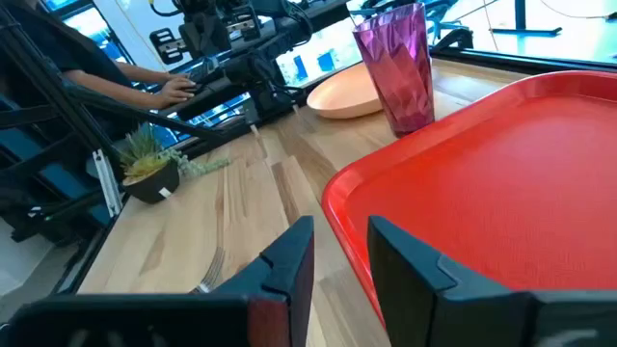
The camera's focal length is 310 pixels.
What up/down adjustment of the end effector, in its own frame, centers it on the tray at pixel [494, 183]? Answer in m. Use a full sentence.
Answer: In the gripper frame, the vertical correction needed to align with the tray at pixel [494, 183] is 0.063m down.
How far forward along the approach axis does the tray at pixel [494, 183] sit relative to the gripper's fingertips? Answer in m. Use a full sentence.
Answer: Moving straight along its axis, the tool tip reaches the level of the tray at pixel [494, 183] after 0.192m.
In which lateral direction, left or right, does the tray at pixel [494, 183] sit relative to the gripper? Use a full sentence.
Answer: In this image, the tray at pixel [494, 183] sits on the gripper's right.
